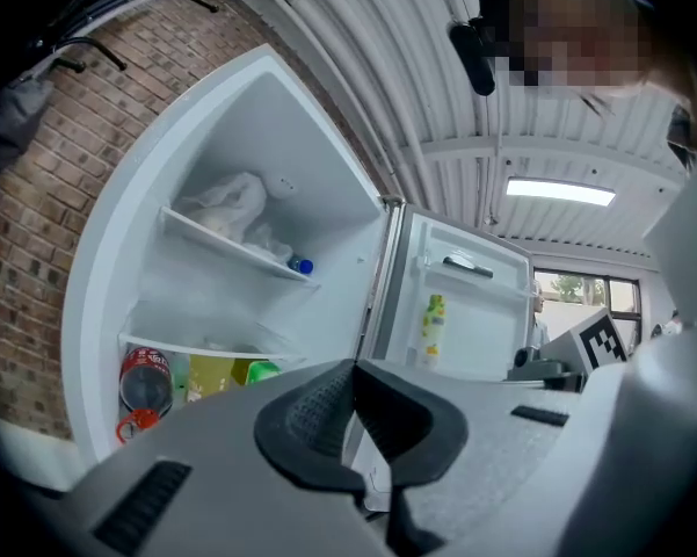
Give a pixel on a white bag, and its distance along the optical axis in meters.
(229, 209), 0.370m
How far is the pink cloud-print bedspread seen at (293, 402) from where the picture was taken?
not visible
I want the one farther from the camera, the blue cap or the spot at (478, 202).
the spot at (478, 202)
Tell me how far into the scene the spot at (387, 355) sits, measured from the camera.
0.356m
For the spot at (440, 130) and the spot at (360, 265), how much farther from the camera is the first?
0.757m
